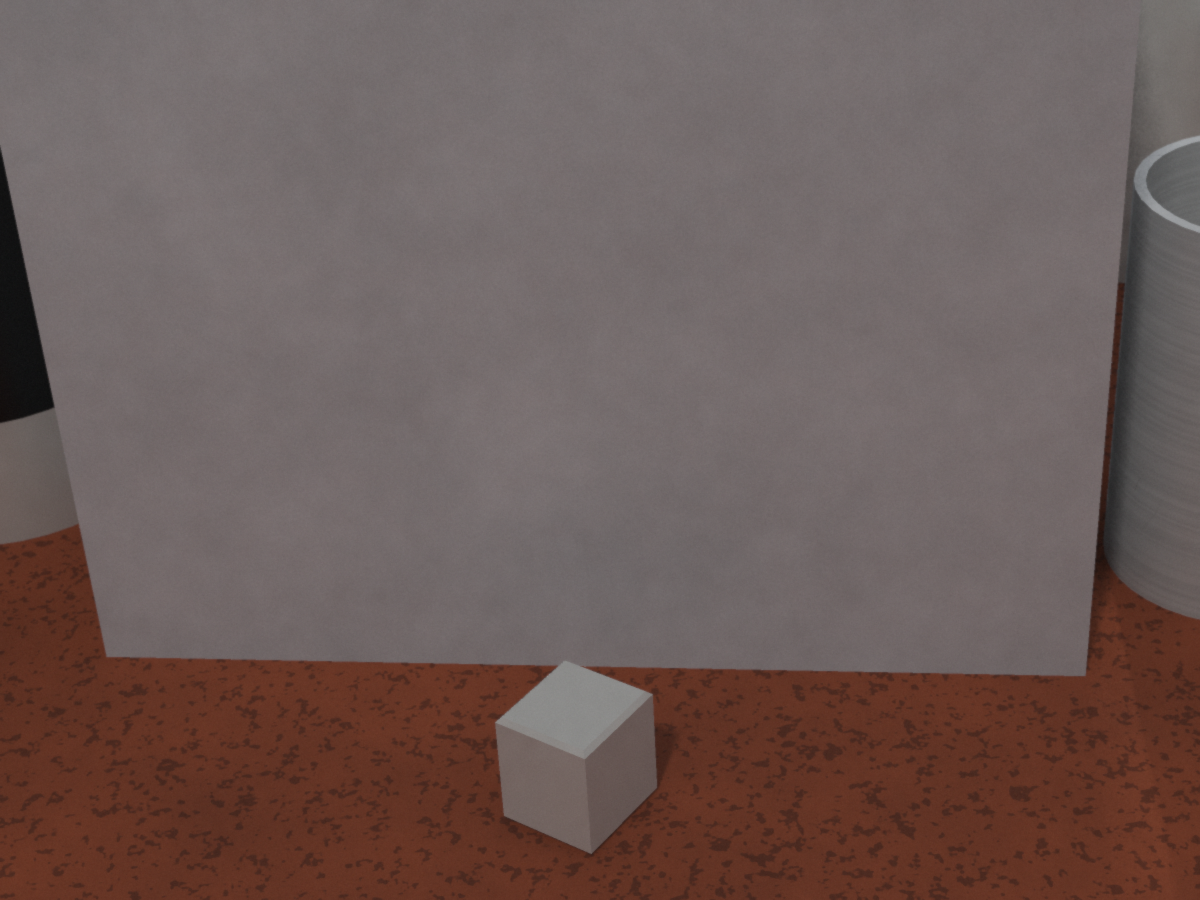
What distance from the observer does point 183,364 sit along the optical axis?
0.544 metres

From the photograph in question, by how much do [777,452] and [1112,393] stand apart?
18.8cm

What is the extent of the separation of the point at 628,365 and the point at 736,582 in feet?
0.224

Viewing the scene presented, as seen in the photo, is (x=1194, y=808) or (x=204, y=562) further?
(x=204, y=562)

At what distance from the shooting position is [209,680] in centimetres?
58.4

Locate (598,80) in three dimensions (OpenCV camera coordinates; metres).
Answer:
(0.000, -0.083, 0.494)

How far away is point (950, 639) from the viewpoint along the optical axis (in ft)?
1.853

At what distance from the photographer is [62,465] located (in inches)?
25.25

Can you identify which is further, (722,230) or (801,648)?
(801,648)

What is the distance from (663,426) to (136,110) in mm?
146

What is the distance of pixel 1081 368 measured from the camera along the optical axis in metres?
0.520

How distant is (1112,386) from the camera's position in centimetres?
69.1

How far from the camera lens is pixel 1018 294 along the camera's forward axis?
51.1 cm

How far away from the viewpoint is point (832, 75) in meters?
0.488

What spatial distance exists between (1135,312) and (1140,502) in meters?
0.053

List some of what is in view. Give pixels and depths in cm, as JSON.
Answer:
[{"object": "block", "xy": [577, 755], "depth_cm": 50.3}]

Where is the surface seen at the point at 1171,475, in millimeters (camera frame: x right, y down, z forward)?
(148, 7, 570)
